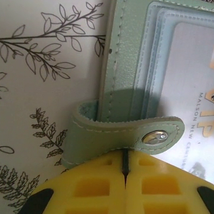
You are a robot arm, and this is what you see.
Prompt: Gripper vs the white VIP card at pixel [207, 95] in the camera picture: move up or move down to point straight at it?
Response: Up.

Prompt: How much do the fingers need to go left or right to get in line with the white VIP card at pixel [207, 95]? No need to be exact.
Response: Right: 4cm.

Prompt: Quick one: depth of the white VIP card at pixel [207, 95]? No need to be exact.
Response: 10cm.

